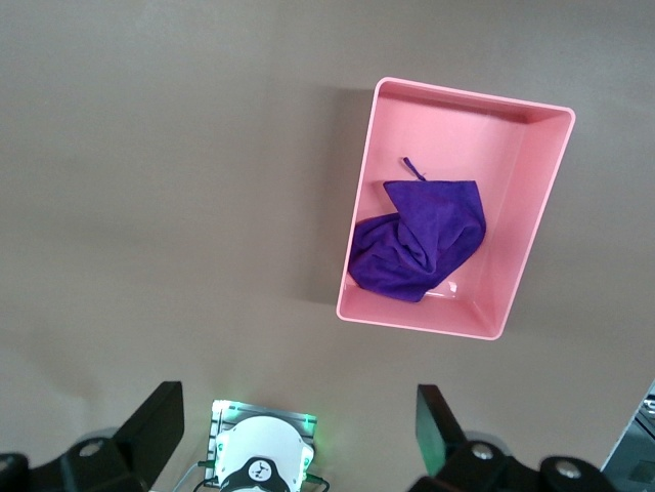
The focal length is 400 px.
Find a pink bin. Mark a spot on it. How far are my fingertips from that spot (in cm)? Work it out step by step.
Where the fingertips would meet: at (304, 392), depth ≈ 16.4 cm
Pink bin: at (501, 142), depth ≈ 57.1 cm
Forward = object depth − fingertip depth = 57.1 − 16.4 = 40.7 cm
Right of the fingertips ≈ 26.0 cm
Down from the fingertips ≈ -21.1 cm
Total distance = √(forward² + right² + down²) = √(40.7² + 26.0² + (-21.1)²) = 52.7 cm
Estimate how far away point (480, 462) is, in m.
0.10
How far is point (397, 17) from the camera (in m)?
0.52
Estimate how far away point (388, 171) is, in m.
0.59
